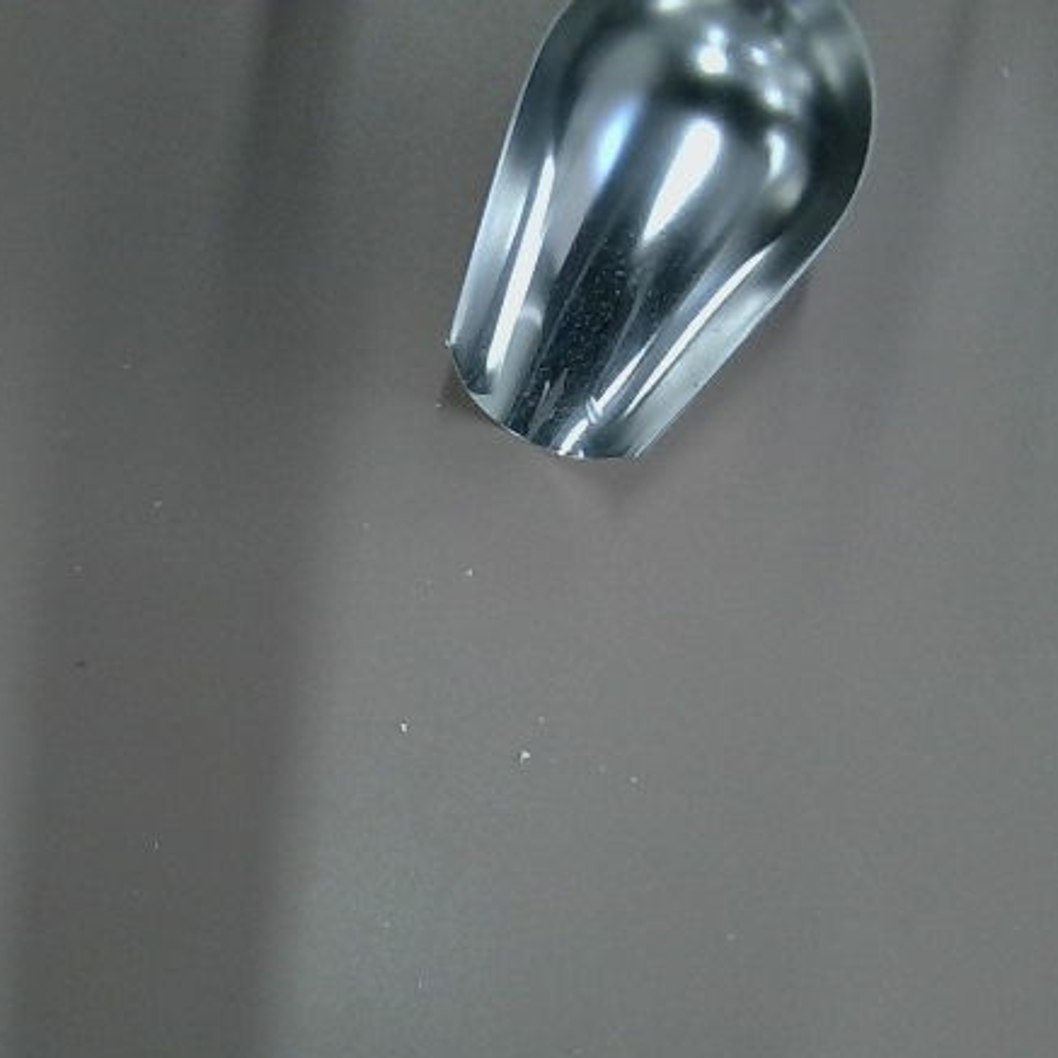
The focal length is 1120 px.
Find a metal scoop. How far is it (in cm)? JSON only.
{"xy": [662, 219], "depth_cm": 32.0}
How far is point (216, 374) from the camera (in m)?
0.352
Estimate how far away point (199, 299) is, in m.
0.349
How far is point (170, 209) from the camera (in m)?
0.346
